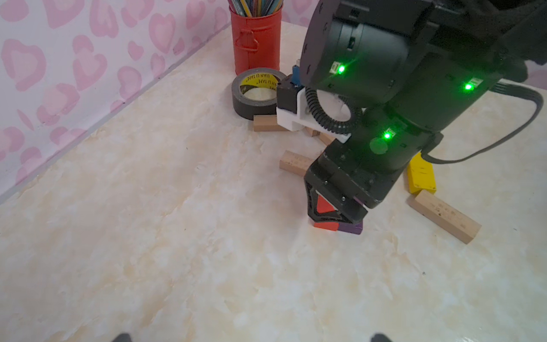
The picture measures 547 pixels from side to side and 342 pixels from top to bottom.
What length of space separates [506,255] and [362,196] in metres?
0.241

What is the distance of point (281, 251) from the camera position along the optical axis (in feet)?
1.171

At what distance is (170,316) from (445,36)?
333 mm

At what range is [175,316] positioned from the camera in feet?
1.004

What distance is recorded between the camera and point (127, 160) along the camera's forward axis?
44.3 cm

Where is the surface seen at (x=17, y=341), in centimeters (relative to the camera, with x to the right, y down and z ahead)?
(-27.8, 17.3, 28.3)

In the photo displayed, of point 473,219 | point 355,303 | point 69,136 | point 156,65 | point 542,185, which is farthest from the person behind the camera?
point 156,65

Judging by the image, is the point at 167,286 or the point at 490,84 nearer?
the point at 490,84

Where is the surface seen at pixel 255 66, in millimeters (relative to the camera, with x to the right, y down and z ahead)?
(-36, -179, 541)

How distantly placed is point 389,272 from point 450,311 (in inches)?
2.66

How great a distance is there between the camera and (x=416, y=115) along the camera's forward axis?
201 millimetres

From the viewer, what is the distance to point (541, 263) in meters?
0.359

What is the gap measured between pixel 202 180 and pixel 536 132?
52.7 centimetres

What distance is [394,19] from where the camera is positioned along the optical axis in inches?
6.44

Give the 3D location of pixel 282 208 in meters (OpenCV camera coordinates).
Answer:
(0.010, 0.048, 0.396)

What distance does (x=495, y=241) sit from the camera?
1.229 feet

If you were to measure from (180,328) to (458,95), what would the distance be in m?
0.314

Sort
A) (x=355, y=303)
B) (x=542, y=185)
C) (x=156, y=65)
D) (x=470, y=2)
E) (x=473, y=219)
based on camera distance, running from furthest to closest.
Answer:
(x=156, y=65) > (x=542, y=185) > (x=473, y=219) > (x=355, y=303) > (x=470, y=2)

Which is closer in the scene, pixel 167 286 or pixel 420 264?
pixel 167 286

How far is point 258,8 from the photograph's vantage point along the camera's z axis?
0.485 m

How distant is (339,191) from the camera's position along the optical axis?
265 mm

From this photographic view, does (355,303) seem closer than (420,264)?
Yes

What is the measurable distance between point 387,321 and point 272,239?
0.150 metres
